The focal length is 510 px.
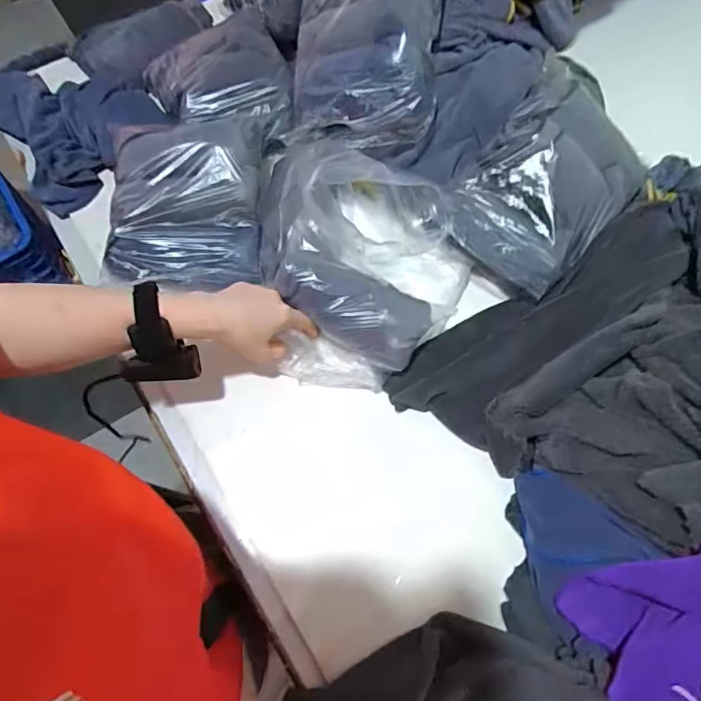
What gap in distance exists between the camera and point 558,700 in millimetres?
409

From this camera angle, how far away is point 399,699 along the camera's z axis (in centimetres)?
44.1

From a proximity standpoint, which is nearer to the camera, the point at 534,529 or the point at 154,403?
the point at 534,529

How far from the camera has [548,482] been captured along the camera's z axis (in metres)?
0.509

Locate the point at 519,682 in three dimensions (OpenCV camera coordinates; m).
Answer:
(0.142, 0.278, 0.431)

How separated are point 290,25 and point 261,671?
82.4 cm

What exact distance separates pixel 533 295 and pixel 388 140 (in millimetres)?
264

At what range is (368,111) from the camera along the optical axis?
0.599 m

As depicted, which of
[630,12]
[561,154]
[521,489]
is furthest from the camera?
[630,12]

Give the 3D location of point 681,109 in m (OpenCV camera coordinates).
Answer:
(0.557, -0.405, 0.864)

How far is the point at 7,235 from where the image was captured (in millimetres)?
1155

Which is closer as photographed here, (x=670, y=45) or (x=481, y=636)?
(x=481, y=636)

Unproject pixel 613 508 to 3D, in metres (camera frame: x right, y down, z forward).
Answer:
(0.241, 0.145, 0.472)

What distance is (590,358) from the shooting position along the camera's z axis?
523mm

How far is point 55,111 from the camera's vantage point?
2.274 feet

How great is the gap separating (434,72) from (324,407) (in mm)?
431

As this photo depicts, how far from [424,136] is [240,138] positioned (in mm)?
229

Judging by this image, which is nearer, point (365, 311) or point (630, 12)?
point (365, 311)

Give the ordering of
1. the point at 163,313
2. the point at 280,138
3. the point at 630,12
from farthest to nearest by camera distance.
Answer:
the point at 630,12 > the point at 280,138 > the point at 163,313

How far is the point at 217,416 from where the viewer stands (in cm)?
59.0

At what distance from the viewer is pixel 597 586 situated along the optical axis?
42.4cm

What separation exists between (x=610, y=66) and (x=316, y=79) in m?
0.566

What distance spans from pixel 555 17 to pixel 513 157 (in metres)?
0.214
